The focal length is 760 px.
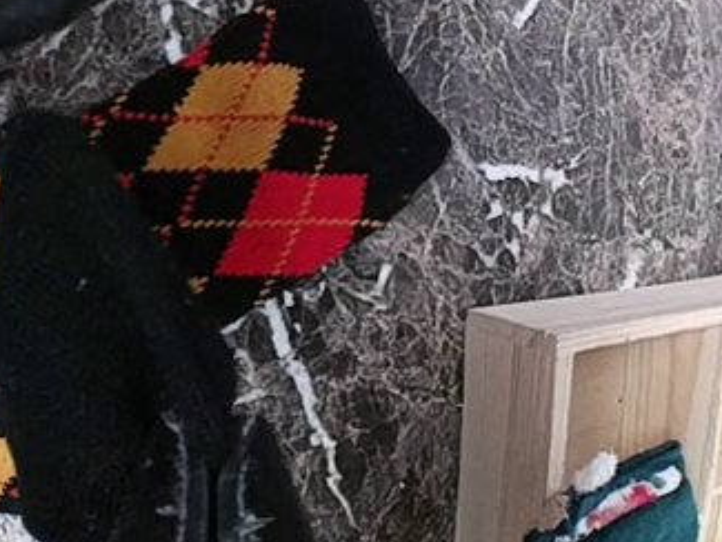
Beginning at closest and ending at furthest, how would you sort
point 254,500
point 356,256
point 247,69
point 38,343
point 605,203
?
point 254,500 < point 38,343 < point 247,69 < point 356,256 < point 605,203

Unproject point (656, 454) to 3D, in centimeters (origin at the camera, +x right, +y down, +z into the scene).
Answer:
(10.5, 6.5, 25.2)

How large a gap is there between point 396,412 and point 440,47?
126 millimetres

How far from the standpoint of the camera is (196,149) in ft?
0.725

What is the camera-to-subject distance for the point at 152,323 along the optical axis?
81 millimetres

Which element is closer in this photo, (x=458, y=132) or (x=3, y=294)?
(x=3, y=294)

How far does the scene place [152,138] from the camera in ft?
0.709

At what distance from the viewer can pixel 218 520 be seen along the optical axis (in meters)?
0.065

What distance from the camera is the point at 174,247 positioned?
223 millimetres

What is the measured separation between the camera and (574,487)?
0.754 ft

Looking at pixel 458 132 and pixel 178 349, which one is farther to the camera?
pixel 458 132

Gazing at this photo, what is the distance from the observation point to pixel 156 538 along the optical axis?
0.189ft

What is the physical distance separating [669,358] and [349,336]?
124 mm

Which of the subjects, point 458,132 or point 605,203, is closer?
point 458,132

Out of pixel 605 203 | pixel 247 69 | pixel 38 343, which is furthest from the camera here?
pixel 605 203

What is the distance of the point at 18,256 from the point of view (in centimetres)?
8.6

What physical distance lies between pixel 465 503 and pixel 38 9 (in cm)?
24.0

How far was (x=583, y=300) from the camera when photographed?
0.273 meters

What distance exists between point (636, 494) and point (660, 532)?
0.019 metres

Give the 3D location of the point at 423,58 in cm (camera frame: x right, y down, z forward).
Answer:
(2.2, -7.1, 25.3)

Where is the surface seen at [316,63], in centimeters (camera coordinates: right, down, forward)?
(-1.3, -6.4, 23.0)

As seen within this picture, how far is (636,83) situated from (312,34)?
14.3 cm

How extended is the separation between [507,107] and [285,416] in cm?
13.2
